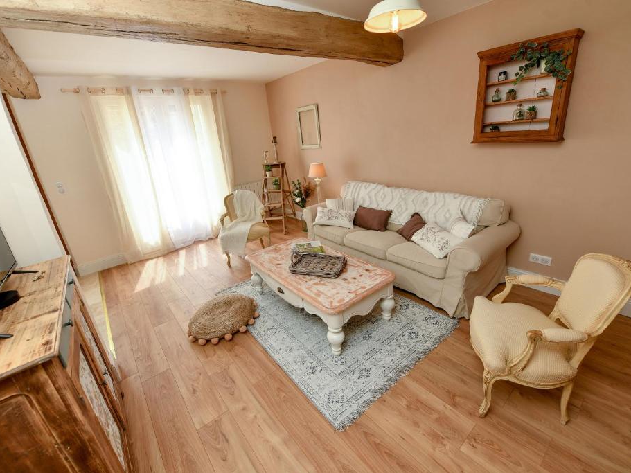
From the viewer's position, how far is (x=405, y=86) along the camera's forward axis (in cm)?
312

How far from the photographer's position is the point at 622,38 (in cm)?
190

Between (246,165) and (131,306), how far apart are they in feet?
9.62

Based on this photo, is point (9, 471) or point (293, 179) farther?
point (293, 179)

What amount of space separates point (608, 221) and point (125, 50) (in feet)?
14.3

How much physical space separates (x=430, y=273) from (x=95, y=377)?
90.1 inches

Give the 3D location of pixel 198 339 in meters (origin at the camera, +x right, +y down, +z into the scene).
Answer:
(-0.94, 0.83, 2.34)

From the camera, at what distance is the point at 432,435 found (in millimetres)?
1528

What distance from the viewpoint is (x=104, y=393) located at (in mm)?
1495

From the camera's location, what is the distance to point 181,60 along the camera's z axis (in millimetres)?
3222

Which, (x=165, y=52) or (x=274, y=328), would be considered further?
(x=165, y=52)

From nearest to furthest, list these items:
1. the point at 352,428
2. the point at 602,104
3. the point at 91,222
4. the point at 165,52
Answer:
the point at 352,428 < the point at 602,104 < the point at 165,52 < the point at 91,222

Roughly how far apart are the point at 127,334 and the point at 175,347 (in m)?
0.58

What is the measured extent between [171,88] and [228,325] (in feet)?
11.4

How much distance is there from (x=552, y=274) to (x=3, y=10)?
4.02 metres

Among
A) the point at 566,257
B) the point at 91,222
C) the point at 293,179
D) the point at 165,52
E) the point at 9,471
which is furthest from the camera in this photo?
the point at 293,179

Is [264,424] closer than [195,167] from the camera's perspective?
Yes

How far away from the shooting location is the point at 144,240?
4.18 m

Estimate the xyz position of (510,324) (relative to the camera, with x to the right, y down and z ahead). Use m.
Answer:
(1.10, 0.50, 1.64)

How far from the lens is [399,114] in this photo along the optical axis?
3266 mm

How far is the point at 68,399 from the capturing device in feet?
3.40

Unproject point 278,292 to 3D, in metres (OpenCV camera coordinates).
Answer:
(-0.32, 0.48, 2.51)

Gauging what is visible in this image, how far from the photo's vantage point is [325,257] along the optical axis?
2570 millimetres
